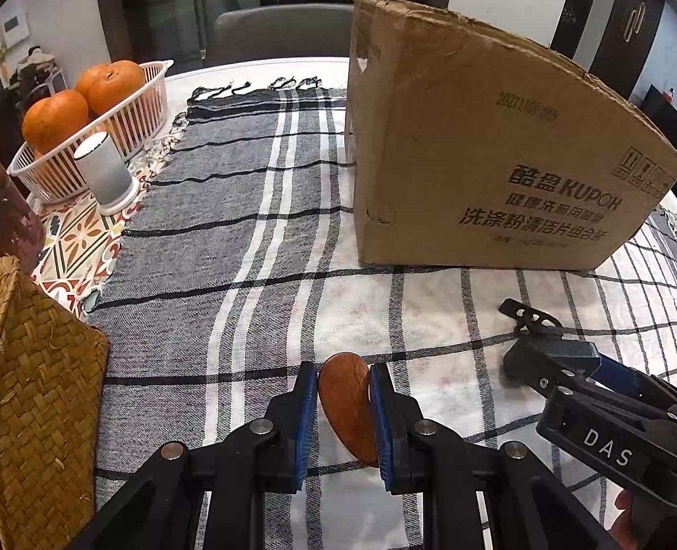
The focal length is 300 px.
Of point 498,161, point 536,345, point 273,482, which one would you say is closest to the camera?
point 273,482

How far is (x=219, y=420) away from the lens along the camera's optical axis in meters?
0.14

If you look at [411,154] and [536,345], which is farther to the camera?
[536,345]

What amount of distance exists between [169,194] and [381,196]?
7.58 inches

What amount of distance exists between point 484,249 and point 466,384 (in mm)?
85

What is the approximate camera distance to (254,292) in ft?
0.59

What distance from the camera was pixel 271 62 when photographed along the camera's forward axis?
0.43 m

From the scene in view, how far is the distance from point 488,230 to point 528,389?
0.343ft

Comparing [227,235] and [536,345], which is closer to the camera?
[536,345]

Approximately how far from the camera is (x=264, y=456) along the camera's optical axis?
0.224 feet

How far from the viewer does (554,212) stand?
5.55 inches

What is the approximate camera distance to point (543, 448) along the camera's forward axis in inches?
5.13

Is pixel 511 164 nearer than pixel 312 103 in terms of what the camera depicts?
Yes

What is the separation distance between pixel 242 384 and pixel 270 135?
24.2 cm

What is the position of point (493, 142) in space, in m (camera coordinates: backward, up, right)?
(-0.107, 0.058, 0.066)

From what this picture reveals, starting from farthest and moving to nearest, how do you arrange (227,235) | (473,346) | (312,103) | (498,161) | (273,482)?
(312,103) > (227,235) > (473,346) > (498,161) > (273,482)

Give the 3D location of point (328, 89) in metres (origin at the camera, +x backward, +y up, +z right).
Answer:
(-0.351, 0.254, -0.014)

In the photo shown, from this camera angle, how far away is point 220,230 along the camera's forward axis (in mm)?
207

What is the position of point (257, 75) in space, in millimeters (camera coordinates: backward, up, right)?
(-389, 321, -129)

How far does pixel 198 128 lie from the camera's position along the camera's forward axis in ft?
0.95

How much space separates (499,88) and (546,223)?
0.10 metres

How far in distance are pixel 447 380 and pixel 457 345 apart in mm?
23

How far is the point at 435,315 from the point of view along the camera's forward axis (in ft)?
0.58
